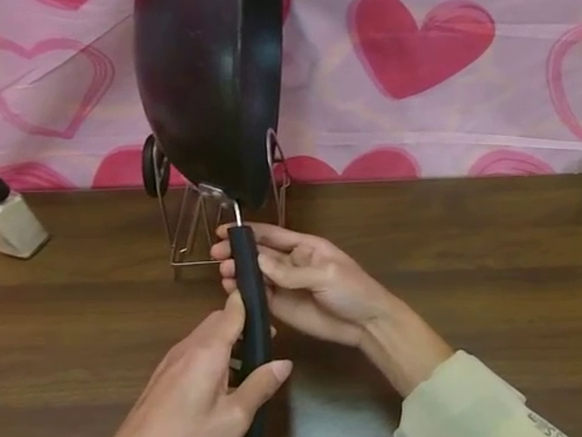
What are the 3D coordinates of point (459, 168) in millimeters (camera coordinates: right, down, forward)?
(216, -71, 675)

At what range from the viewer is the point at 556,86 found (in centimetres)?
58.2

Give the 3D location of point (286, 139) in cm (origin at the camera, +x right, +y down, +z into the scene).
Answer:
(-0.5, -11.0, 67.5)

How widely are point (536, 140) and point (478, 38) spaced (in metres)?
0.175

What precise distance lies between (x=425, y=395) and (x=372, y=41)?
0.413m

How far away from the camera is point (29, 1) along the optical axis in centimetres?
52.4

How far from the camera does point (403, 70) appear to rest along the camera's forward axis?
601 mm

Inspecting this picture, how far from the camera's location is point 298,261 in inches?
17.24

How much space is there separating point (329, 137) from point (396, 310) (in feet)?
1.036

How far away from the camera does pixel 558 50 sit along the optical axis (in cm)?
54.6

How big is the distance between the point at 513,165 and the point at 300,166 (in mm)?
273

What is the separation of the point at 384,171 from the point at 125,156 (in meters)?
0.329

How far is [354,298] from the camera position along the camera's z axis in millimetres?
401

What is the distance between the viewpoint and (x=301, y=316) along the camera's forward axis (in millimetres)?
434

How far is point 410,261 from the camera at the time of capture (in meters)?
0.594

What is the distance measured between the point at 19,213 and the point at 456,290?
47.1 cm

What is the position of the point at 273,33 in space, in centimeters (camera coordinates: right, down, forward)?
(-1.8, -21.4, 55.7)

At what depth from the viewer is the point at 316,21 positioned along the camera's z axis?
58.1 cm
